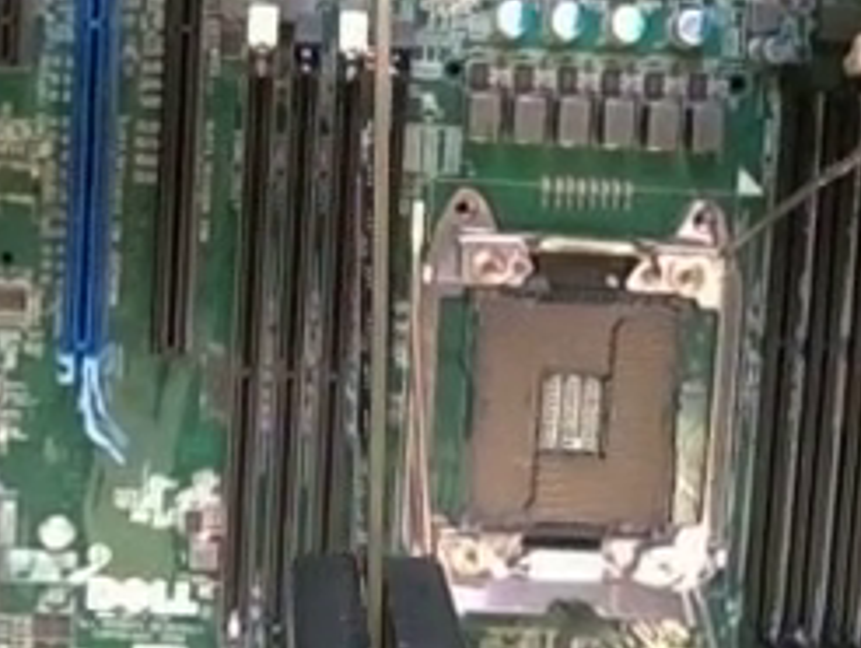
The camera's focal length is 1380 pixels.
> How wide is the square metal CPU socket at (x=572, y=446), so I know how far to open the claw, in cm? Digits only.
5
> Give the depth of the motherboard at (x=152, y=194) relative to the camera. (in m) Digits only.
0.32
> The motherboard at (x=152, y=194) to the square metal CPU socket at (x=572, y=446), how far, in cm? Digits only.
12
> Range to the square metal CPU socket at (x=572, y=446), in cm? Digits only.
32
